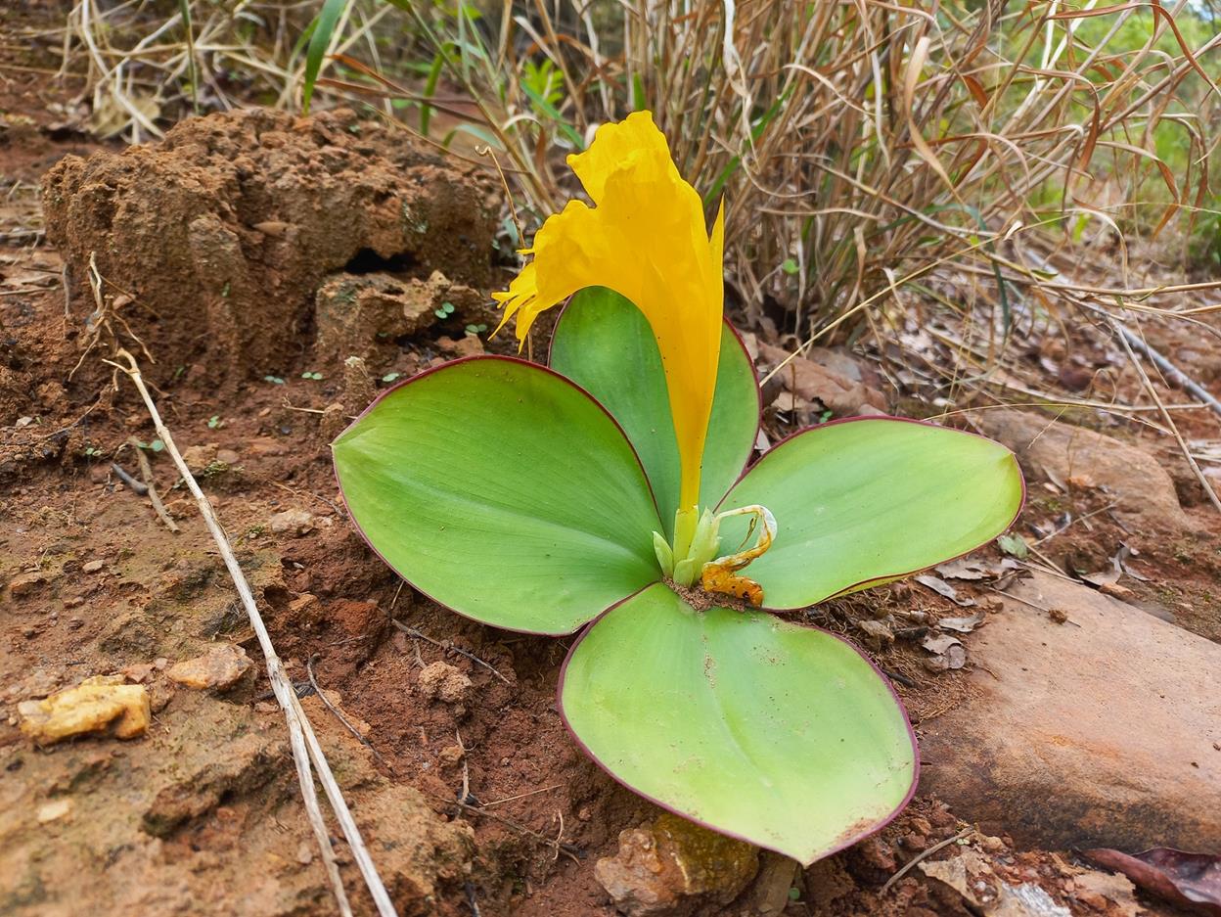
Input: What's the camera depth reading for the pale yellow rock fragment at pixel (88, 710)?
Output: Roughly 10.5in.
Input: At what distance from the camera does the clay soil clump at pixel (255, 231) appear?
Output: Maybe 16.4in.
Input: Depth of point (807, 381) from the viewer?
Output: Roughly 19.1in.
